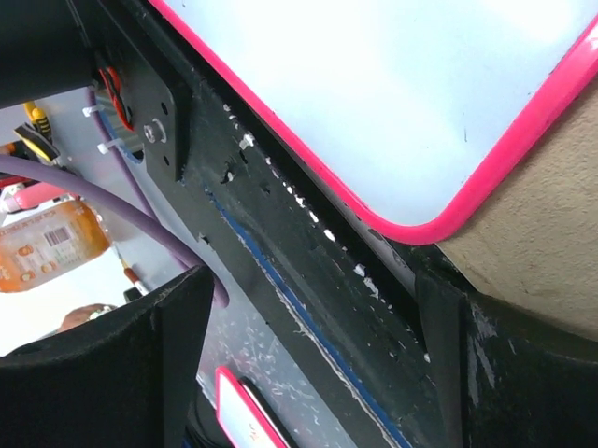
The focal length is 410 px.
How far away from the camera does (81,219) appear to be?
23.42 inches

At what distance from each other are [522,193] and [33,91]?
23.7cm

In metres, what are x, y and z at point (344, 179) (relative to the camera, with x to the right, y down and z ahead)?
(0.014, -0.014, 0.126)

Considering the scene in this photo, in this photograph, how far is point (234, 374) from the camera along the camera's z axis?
380mm

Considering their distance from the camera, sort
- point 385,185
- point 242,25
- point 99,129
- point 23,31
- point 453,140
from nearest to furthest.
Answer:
point 453,140 < point 385,185 < point 242,25 < point 23,31 < point 99,129

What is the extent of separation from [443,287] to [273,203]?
0.082 m

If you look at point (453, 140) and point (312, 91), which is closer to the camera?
point (453, 140)

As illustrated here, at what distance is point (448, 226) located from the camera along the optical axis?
101 millimetres

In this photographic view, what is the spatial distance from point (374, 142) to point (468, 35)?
38 millimetres

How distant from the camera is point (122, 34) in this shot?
0.191 metres

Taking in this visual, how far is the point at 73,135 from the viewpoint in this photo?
45.8 cm

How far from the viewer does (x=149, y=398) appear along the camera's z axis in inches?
3.49

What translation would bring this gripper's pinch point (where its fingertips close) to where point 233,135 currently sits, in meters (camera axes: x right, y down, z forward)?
(-0.033, -0.065, 0.026)

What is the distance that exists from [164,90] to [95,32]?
0.061 meters

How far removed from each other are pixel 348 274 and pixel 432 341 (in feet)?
0.128

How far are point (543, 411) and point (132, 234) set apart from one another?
0.483 meters

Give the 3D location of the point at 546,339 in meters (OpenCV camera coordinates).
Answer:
(0.050, 0.023, 0.078)

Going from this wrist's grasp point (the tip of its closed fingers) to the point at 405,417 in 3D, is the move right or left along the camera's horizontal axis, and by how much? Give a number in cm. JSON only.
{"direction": "right", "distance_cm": 3.9}

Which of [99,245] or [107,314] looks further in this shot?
[99,245]

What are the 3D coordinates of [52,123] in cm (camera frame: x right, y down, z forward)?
(-31.3, -12.8, 53.0)

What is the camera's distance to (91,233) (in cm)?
60.1

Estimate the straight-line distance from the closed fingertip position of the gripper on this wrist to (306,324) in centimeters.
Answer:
5.4

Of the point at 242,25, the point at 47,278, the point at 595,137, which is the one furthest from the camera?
the point at 47,278

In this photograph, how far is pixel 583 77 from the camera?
6.5 centimetres

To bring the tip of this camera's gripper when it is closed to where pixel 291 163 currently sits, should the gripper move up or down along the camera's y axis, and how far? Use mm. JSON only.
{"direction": "up", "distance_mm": 52}

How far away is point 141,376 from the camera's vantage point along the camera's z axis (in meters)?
0.085
